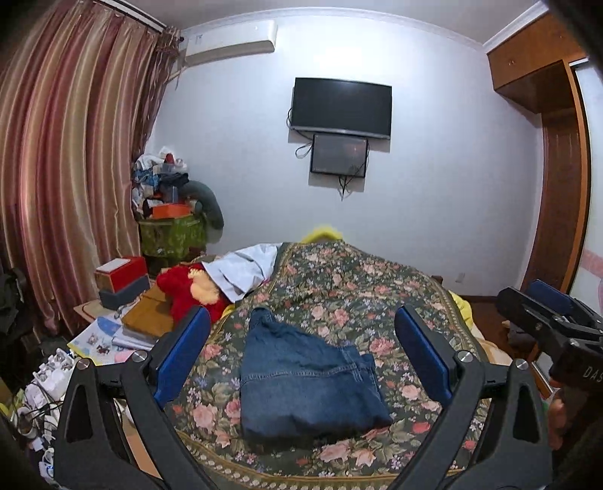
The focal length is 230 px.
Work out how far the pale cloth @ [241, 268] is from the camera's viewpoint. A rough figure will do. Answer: about 865 mm
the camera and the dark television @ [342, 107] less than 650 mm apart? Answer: nope
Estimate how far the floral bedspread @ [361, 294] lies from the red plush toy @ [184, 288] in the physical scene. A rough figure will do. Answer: about 573 mm
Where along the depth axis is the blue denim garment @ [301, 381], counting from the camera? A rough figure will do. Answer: about 345 mm
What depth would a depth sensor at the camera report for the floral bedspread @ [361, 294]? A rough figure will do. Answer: about 740 mm
